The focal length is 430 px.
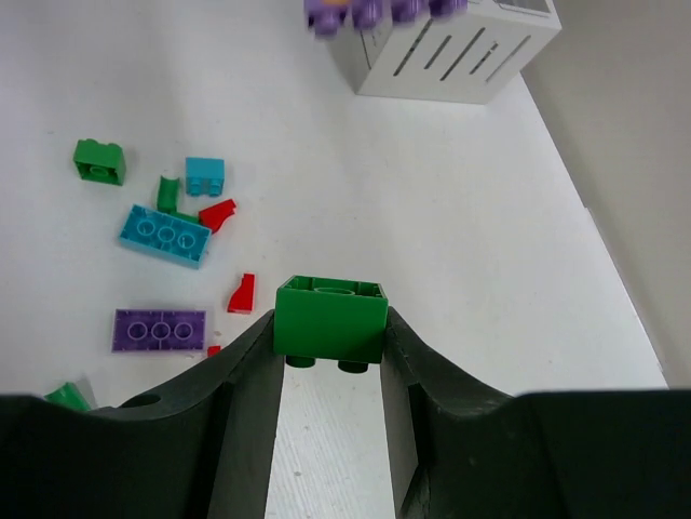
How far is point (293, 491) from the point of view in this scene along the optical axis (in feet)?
1.089

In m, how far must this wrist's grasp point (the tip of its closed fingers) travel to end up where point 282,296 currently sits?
0.033

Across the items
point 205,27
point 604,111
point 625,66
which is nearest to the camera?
point 205,27

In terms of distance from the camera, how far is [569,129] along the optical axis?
1.948ft

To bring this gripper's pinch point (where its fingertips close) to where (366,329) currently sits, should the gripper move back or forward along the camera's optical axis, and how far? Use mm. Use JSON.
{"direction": "back", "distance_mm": 28}

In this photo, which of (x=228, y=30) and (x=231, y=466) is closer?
(x=231, y=466)

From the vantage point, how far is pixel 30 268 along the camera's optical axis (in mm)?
318

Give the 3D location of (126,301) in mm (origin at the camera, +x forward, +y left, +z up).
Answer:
(334, 174, -30)

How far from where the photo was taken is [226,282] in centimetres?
36.6

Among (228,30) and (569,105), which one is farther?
(569,105)

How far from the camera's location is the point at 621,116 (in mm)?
529

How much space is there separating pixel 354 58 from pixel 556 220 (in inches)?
12.47

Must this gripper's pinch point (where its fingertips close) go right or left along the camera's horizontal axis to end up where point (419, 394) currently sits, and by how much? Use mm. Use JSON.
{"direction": "right", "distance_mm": 18}

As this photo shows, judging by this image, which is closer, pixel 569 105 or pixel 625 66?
pixel 625 66

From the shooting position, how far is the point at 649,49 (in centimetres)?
48.6

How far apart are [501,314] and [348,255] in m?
0.180

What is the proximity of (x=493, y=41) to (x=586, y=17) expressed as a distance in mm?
198

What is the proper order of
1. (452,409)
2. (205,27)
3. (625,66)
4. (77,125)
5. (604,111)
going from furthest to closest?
1. (604,111)
2. (625,66)
3. (205,27)
4. (77,125)
5. (452,409)

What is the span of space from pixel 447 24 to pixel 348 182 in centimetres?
17.7

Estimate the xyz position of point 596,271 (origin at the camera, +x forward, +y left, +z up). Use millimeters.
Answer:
(529, -311, -11)

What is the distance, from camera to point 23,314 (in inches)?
12.10

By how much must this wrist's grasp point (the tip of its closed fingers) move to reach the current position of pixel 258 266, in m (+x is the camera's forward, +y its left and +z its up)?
(0.231, 0.074, 0.016)

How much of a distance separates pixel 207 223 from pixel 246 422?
29.8 cm

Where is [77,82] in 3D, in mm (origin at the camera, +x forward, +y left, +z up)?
(376, 241, 160)

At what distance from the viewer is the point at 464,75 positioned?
486 mm

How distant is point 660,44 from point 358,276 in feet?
1.421

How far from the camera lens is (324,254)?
0.405 meters
